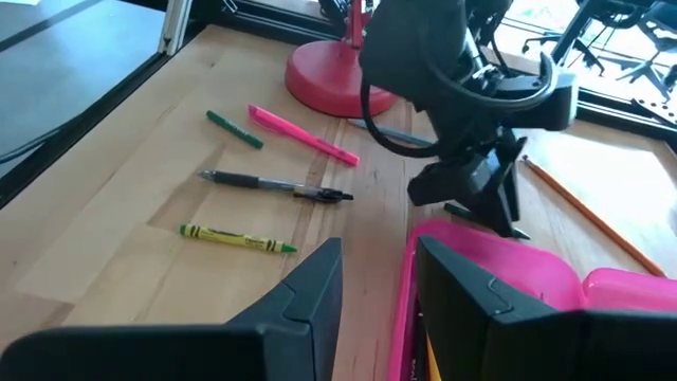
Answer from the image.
1. Sweeping left in the camera image, does the gripper travel toward or away from the yellow-green crayon?
toward
2. Camera's-eye view: which sideways move, left or right, would carry the gripper clear of the yellow-green crayon?
right
